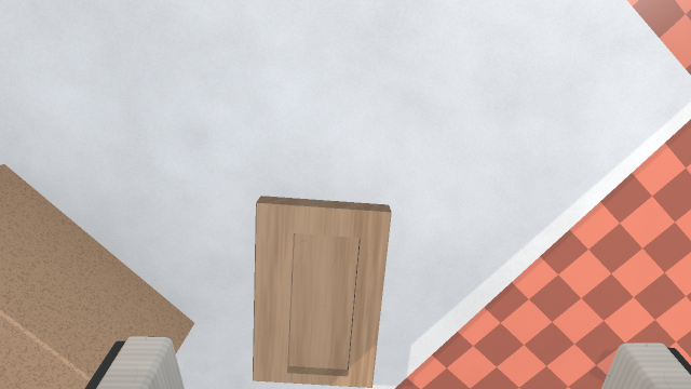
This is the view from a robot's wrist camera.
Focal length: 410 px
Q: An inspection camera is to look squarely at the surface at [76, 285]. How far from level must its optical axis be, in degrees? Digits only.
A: 0
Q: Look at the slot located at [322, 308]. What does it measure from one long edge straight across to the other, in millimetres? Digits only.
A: 30
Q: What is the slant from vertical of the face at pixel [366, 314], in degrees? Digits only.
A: 90
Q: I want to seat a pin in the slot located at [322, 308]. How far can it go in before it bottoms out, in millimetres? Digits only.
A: 5
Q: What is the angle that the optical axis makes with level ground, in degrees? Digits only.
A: 75
